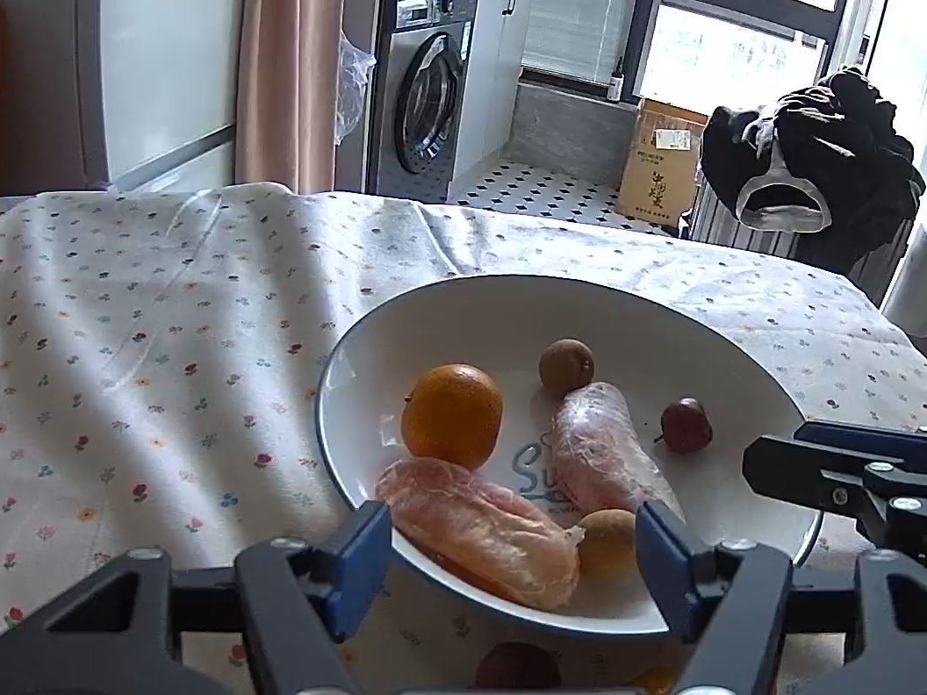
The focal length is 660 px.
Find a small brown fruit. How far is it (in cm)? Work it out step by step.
Position in the image: (564, 365)
Opposite edges: (540, 378), (591, 353)
Size in pixels = sqrt((591 - 540)^2 + (378 - 353)^2) = 57 px
Actual size: about 2.7 cm
Distance from the camera = focal length * actual size / size in pixels = 660 * 2.7 / 57 = 31.3 cm
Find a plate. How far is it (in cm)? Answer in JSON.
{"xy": [662, 357], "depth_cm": 32.5}
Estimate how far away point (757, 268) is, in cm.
50.2
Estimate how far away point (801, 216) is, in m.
1.11
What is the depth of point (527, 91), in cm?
264.5
